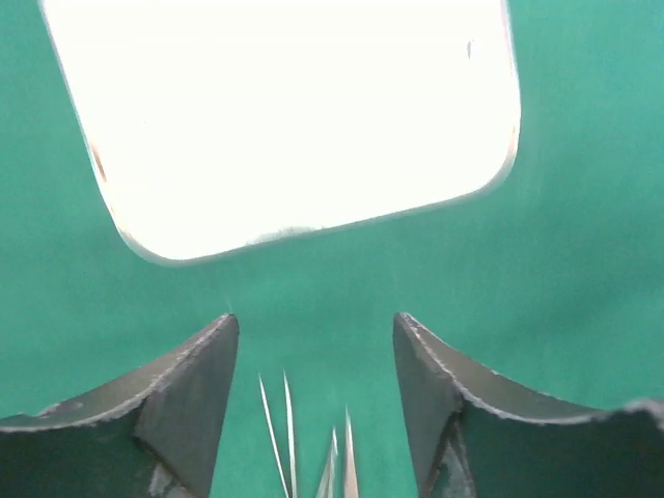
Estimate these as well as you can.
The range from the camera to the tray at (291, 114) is 9.3 inches.
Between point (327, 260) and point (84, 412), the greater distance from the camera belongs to point (327, 260).
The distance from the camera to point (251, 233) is 9.6 inches.
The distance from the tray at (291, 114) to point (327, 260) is 3.5 inches.
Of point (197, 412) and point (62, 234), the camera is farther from point (62, 234).
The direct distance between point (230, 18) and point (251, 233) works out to 4.8 inches.
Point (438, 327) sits 10.6 inches from the camera.
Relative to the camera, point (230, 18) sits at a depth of 8.8 inches.
